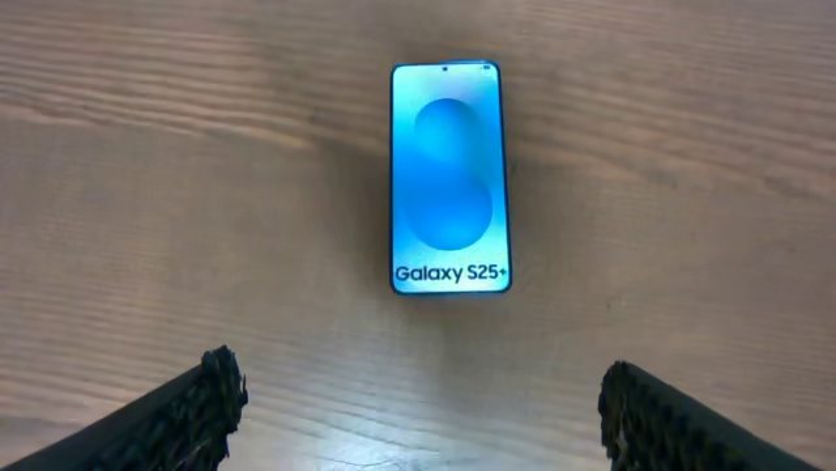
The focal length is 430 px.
approach-axis distance from fingertips to the phone at <448, 185>:
186mm
L/R of the phone at <448, 185> w.r.t. gripper:
Right
